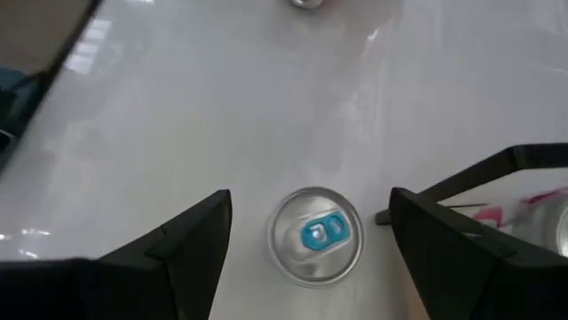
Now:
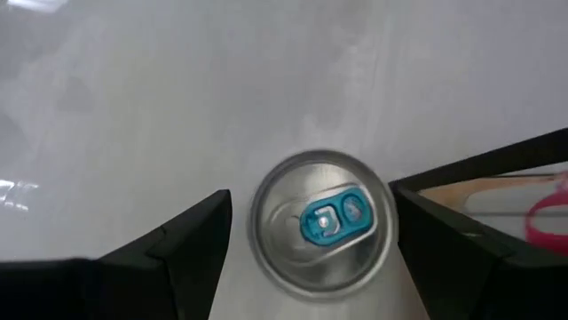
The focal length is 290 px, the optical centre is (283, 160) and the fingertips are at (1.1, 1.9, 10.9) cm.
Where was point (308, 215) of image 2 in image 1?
[306, 229]
